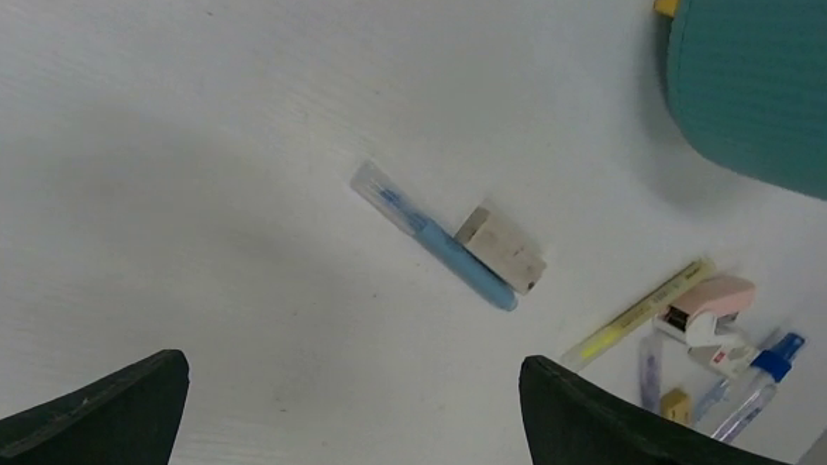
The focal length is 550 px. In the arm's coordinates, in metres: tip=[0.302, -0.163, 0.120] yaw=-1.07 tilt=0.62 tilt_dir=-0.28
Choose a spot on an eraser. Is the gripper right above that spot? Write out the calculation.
Eraser: at (503, 247)
Where the gripper would land: (251, 247)
Error right in the image ≈ 0.119 m
Error up in the image ≈ -0.014 m
Image right, in the arm's axes = (cos(yaw), sin(yaw)) = (cos(-1.07), sin(-1.07)) = (0.480, -0.877)
Image up, in the arm's axes = (-sin(yaw), cos(yaw)) = (0.877, 0.480)
Move = error right × image right + error up × image up = 0.119 × (0.480, -0.877) + (-0.014) × (0.877, 0.480) = (0.045, -0.111) m
Goal = tip + move = (0.302, -0.163) + (0.045, -0.111) = (0.347, -0.274) m
Length of the move = √(0.045² + (-0.111)²) = 0.120 m
Lined up (within 0.02 m)? 0.120 ≥ 0.02, so no
